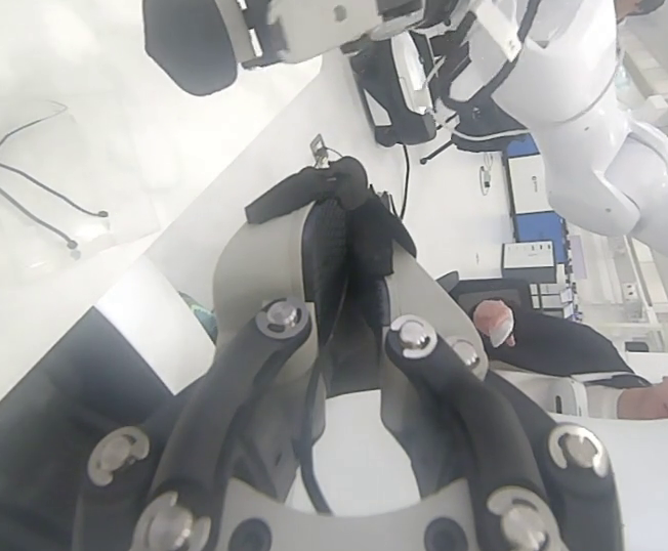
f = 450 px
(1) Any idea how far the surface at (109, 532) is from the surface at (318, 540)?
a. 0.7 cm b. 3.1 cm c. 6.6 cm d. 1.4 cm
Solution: b
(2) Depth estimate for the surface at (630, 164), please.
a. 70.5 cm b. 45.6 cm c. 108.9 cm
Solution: b
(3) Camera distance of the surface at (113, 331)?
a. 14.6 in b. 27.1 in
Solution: b
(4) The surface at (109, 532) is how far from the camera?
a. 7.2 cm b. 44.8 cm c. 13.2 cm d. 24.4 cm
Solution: a
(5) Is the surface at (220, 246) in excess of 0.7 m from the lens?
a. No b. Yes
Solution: b
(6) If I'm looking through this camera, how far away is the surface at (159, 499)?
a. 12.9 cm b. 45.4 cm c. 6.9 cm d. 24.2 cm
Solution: c
